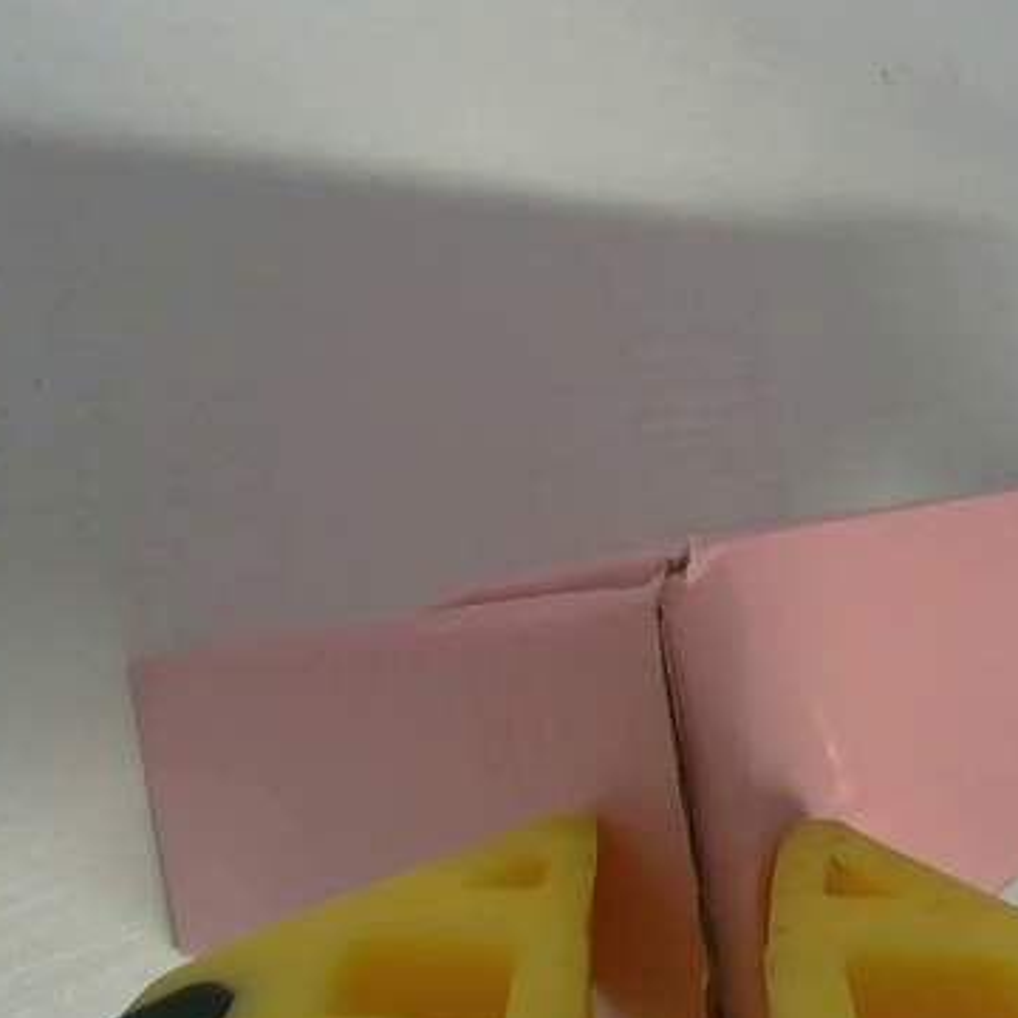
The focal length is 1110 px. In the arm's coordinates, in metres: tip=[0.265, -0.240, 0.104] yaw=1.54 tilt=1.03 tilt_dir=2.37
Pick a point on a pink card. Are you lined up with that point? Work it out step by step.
Pink card: at (971, 668)
Going straight down, the gripper lands at: (691, 879)
Error right in the picture ~ 0.041 m
Error up in the picture ~ 0.018 m
Picture right, in the arm's axes = (cos(yaw), sin(yaw)) = (cos(1.54), sin(1.54)) = (0.031, 1.000)
Picture up, in the arm's axes = (-sin(yaw), cos(yaw)) = (-1.000, 0.031)
Move = error right * picture right + error up * picture up = 0.041 * (0.031, 1.000) + 0.018 * (-1.000, 0.031) = (-0.017, 0.042) m
Target = tip + move = (0.265, -0.240) + (-0.017, 0.042) = (0.248, -0.198) m
Distance to move = sqrt((-0.017)**2 + 0.042**2) = 0.045 m
Lined up (within 0.02 m)? 0.045 >= 0.02, so no
